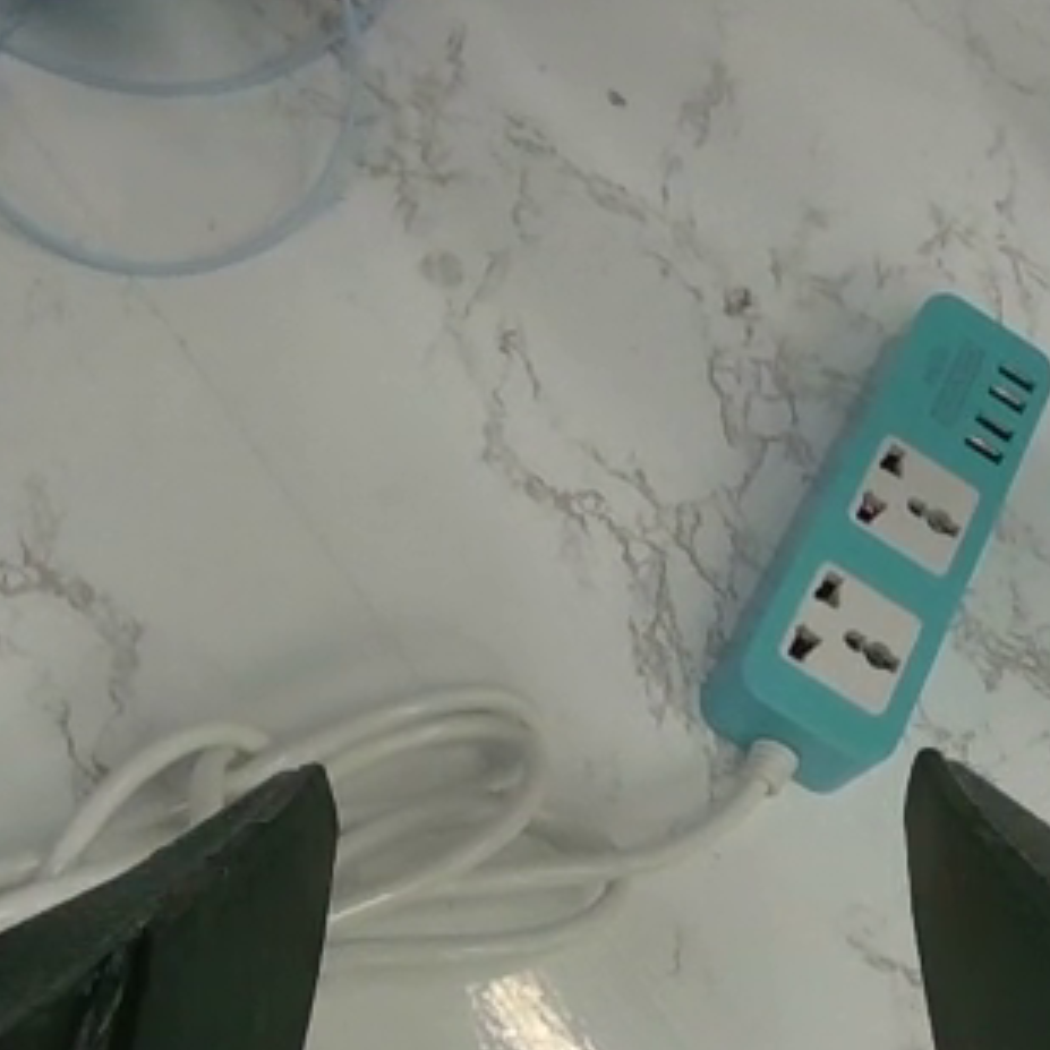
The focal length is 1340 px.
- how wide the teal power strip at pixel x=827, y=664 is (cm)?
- 5.2 cm
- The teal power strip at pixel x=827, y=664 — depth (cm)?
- 35.9 cm
